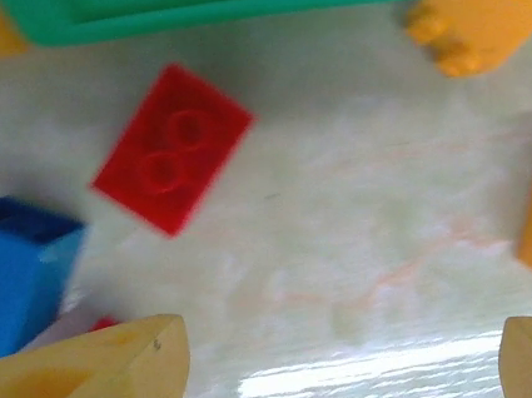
For someone facing the lens head-on, which arm, right or left, could reach the red lego located at (173,148) without crossing their body?
A) left
B) right
B) right
From the camera's angle, does the blue lego located at (0,270) head right if it's pushed at the red lego located at (173,148)?
A) no
B) yes
B) yes
If the photo were read like a map with north at the top, which of the blue lego located at (0,270) or the red lego located at (173,148) would be further south?
A) the red lego
B) the blue lego
B) the blue lego
If the blue lego located at (0,270) were slid left in the camera's view with the gripper held still, would the two get closer?
A) yes
B) no
B) no
